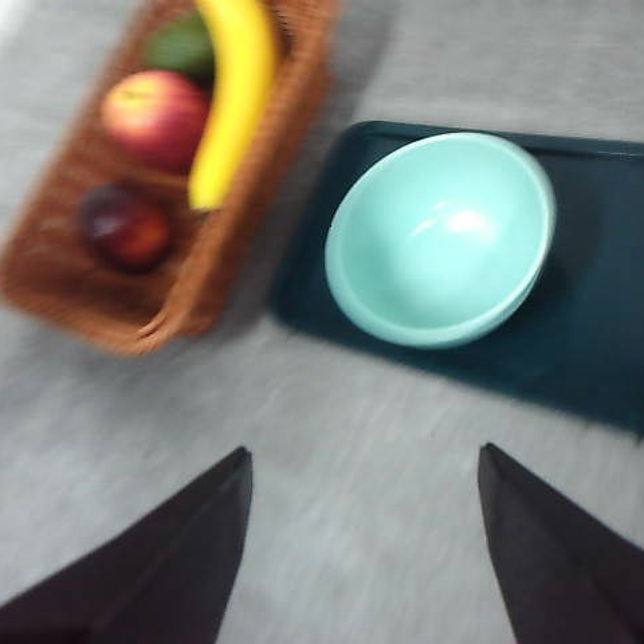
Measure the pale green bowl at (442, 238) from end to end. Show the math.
Actual size ≈ 12.6 cm
Edge pixels: (396, 344), (482, 133)
Apparent size = √((482 - 396)² + (344 - 133)²) = 228 px
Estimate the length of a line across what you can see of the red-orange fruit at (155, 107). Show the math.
Actual size ≈ 6.7 cm
Edge pixels: (137, 158), (169, 72)
Apparent size = √((169 - 137)² + (158 - 72)²) = 92 px
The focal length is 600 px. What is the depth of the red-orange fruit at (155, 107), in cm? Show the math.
Depth = focal length · actual size / apparent size = 600 · 6.7 / 92 = 43.7 cm
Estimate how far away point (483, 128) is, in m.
0.40
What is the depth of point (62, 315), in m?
0.40
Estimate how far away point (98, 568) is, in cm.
7.9
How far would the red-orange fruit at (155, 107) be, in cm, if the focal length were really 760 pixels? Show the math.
Depth = focal length · actual size / apparent size = 760 · 6.7 / 92 = 55.3 cm
